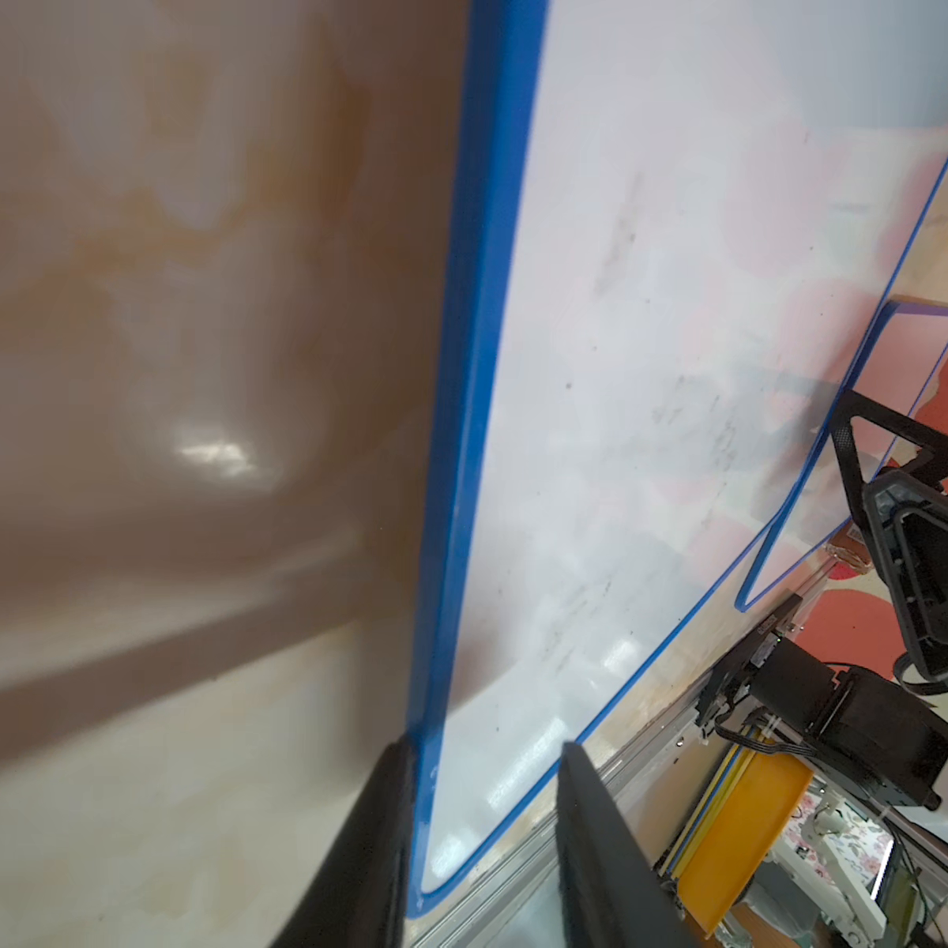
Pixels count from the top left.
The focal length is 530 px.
In the wrist camera image, the vertical offset of the blue-rimmed whiteboard @ column 706, row 152 from the gripper's pointing line is 3.6 in up.
Measured sideways from the fingers, the position of the blue-rimmed whiteboard @ column 706, row 152 is 1.3 in right.
